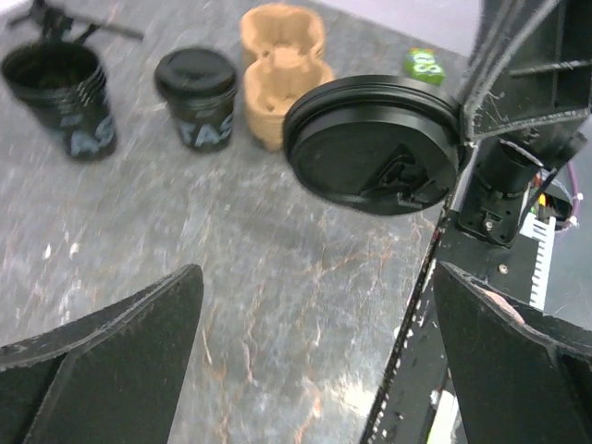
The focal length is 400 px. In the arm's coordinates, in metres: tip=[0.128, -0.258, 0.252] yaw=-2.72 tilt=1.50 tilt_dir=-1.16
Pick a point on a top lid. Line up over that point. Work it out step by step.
Top lid: at (193, 71)
Where the gripper would land: (295, 406)
Offset right in the image ≈ -0.120 m
Offset up in the image ≈ 0.299 m
Image right, in the arm's axes = (cos(yaw), sin(yaw)) = (cos(-2.72), sin(-2.72)) = (-0.912, -0.409)
Image up, in the arm's axes = (-sin(yaw), cos(yaw)) = (0.409, -0.912)
Move = offset right × image right + offset up × image up = -0.120 × (-0.912, -0.409) + 0.299 × (0.409, -0.912) = (0.232, -0.224) m
Goal = tip + move = (0.128, -0.258) + (0.232, -0.224) = (0.360, -0.482) m
Distance to move = √(0.232² + (-0.224)²) = 0.322 m
Lined up already (within 0.02 m)? 0.322 ≥ 0.02, so no
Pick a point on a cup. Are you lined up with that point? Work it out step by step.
Cup: at (52, 73)
Where the gripper would land: (295, 406)
Offset right in the image ≈ -0.273 m
Offset up in the image ≈ 0.305 m
Image right, in the arm's axes = (cos(yaw), sin(yaw)) = (cos(-2.72), sin(-2.72)) = (-0.912, -0.409)
Image up, in the arm's axes = (-sin(yaw), cos(yaw)) = (0.409, -0.912)
Move = offset right × image right + offset up × image up = -0.273 × (-0.912, -0.409) + 0.305 × (0.409, -0.912) = (0.374, -0.167) m
Goal = tip + move = (0.128, -0.258) + (0.374, -0.167) = (0.502, -0.425) m
Distance to move = √(0.374² + (-0.167)²) = 0.410 m
Lined up (within 0.02 m)? 0.410 ≥ 0.02, so no
